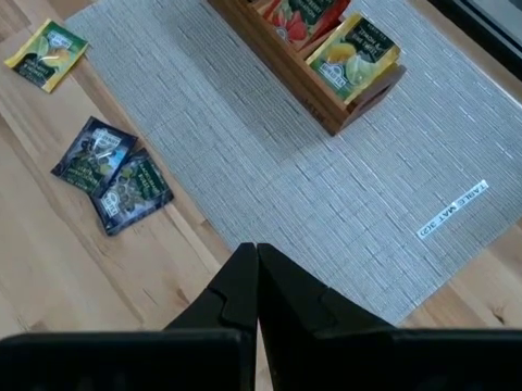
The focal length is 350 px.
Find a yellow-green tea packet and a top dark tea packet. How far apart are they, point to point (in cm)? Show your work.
Yellow-green tea packet: at (52, 50), depth ≈ 40.5 cm
Top dark tea packet: at (98, 151), depth ≈ 37.1 cm
Difference in the image plane ≈ 13.9 cm
Depth difference = 40.5 - 37.1 = 3.4 cm
Straight-line distance = sqrt(difference in the image plane^2 + depth difference^2) = sqrt(13.9^2 + 3.4^2) = 14.3 cm
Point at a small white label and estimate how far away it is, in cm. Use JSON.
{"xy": [436, 222], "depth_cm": 36.3}
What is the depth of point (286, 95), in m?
0.399
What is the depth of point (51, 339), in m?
0.034
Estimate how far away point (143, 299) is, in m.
0.336
